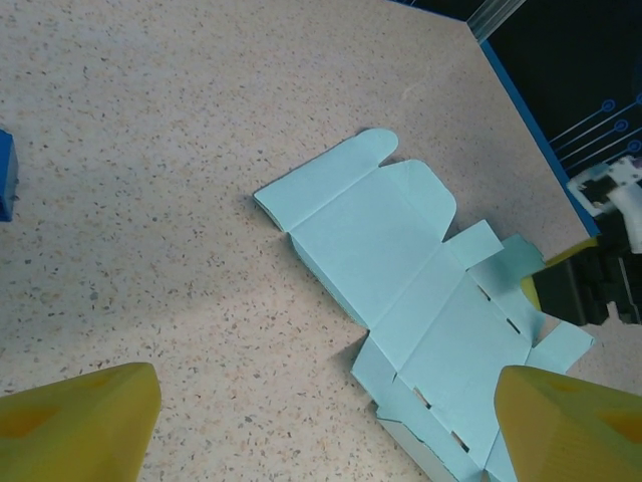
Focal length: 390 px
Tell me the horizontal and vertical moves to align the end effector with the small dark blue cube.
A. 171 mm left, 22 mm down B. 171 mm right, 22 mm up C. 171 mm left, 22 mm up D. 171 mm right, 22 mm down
C
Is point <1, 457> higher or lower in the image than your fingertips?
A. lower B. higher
A
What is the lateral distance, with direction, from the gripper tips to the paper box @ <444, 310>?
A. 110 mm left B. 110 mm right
B
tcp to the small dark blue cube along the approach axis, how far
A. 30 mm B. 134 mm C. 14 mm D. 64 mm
B
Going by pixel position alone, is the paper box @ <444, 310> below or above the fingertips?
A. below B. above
B
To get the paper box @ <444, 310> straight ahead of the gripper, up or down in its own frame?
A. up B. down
B
